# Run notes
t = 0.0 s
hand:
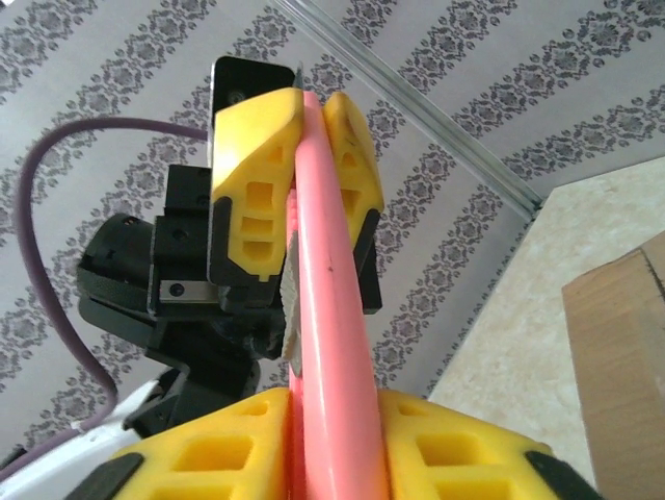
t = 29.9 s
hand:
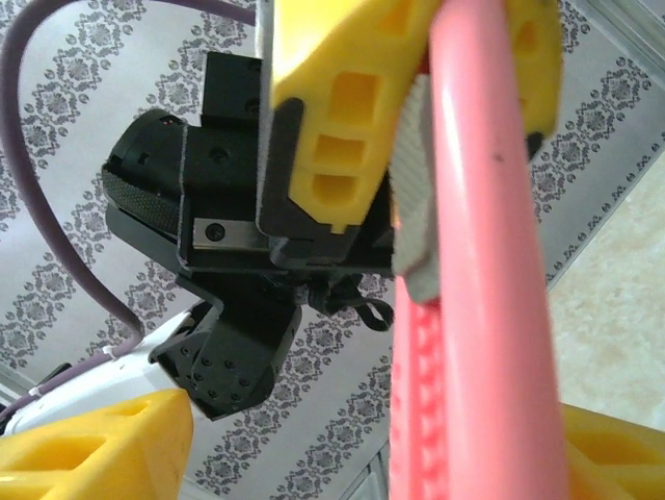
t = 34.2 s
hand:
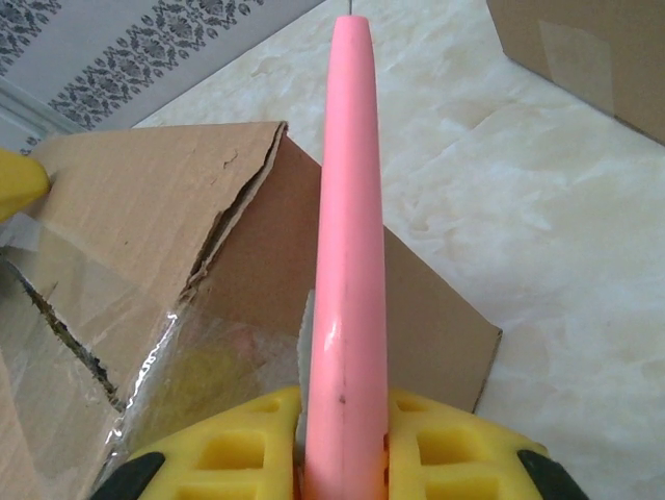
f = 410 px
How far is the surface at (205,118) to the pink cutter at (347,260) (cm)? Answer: ~51.6 cm
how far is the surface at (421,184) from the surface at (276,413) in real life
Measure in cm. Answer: ~22.1 cm
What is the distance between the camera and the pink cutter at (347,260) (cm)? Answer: ~7.1 cm
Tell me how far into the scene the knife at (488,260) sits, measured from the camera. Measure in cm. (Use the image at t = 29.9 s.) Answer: ~5.0 cm
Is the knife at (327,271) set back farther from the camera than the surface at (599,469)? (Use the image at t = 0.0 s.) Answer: No
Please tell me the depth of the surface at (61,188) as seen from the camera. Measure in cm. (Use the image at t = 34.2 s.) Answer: ~16.9 cm
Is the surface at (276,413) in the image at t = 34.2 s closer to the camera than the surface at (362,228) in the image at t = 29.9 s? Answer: Yes
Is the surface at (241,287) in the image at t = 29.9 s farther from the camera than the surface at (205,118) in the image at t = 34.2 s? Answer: No
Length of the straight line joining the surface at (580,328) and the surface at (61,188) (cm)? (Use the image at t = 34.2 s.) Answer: ~23.5 cm
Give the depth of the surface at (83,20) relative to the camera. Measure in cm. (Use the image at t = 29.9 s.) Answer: ~58.7 cm
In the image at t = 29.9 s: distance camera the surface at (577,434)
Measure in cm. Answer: ~7.1 cm
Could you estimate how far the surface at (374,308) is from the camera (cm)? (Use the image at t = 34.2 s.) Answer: ~7.0 cm
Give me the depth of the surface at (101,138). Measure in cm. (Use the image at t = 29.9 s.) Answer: ~61.5 cm
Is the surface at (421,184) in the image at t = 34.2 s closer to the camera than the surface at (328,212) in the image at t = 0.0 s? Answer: No
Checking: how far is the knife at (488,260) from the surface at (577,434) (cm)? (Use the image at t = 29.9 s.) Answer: ~4.5 cm
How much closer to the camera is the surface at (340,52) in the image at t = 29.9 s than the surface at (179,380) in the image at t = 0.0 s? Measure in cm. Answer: 19.4 cm
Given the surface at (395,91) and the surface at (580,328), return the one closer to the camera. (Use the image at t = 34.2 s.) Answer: The surface at (580,328)
